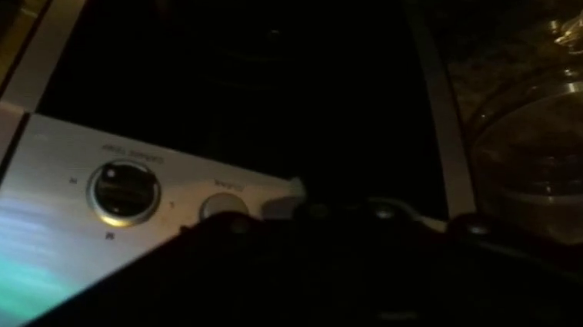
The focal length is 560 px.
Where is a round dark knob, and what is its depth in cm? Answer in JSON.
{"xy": [125, 191], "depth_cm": 15.5}
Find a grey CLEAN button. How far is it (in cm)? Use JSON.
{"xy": [221, 199], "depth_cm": 16.0}
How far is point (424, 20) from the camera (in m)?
0.32
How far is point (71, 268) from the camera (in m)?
0.14
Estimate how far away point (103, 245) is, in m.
0.15
